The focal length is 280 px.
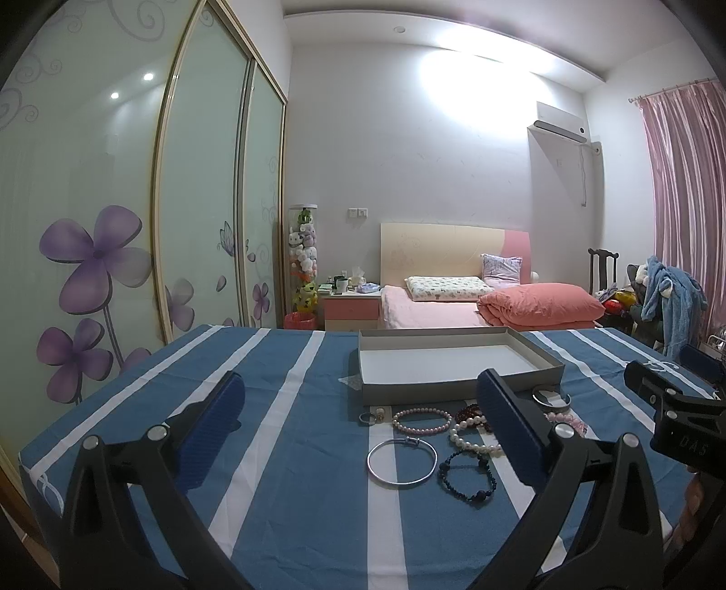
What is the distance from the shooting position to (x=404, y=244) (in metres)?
2.372

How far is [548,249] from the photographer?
7.912ft

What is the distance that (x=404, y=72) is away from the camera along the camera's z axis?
208.2cm

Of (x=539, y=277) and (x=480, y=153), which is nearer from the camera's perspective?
(x=480, y=153)

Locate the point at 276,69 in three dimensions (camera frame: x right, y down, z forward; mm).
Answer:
(-728, -1902, 1682)

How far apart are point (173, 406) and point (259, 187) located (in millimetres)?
1865

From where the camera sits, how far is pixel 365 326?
2.220 metres

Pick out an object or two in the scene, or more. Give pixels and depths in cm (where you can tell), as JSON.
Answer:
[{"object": "shallow grey tray", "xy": [454, 394], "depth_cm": 34.6}, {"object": "sliding wardrobe", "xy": [136, 204], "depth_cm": 65.5}, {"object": "white pearl bracelet", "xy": [472, 439]}, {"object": "dark blue bead bracelet", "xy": [443, 468]}, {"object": "silver bangle", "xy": [370, 461]}, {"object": "silver cuff", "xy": [551, 398], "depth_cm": 32.4}]

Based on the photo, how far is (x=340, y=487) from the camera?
213mm

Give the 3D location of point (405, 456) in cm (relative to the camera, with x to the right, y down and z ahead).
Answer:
(4.5, 16.7, 25.5)

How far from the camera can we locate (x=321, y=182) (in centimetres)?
233.3

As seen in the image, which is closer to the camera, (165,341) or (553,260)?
(165,341)

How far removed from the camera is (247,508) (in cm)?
17.5

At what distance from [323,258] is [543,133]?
273.2 centimetres

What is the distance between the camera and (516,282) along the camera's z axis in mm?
2241

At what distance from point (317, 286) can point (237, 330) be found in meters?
1.857

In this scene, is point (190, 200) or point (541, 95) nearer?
point (190, 200)

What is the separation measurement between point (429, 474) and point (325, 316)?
6.681ft
